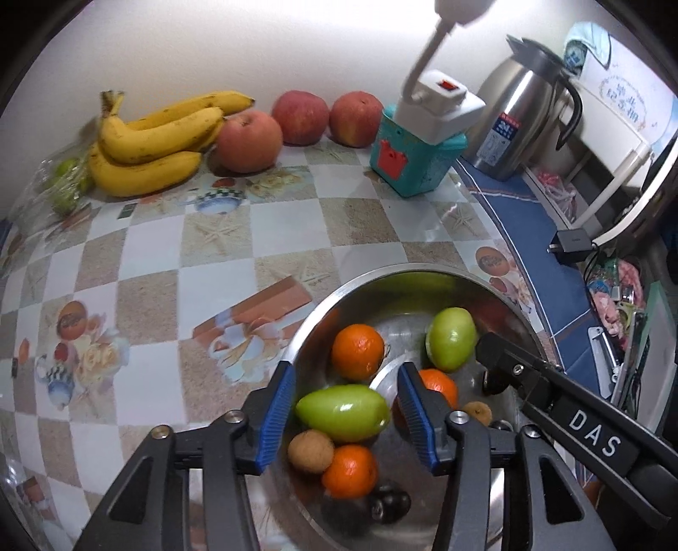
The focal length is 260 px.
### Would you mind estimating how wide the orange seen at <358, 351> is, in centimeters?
roughly 3.4 cm

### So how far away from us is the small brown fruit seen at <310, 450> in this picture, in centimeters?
roughly 12.0 cm

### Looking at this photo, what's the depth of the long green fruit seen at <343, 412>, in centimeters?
roughly 13.8 cm

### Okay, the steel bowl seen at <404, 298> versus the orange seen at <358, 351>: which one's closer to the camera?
the orange

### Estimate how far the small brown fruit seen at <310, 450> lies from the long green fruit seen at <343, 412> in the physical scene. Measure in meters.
roughly 0.029 m

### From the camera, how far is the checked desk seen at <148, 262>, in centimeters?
roughly 18.3 cm

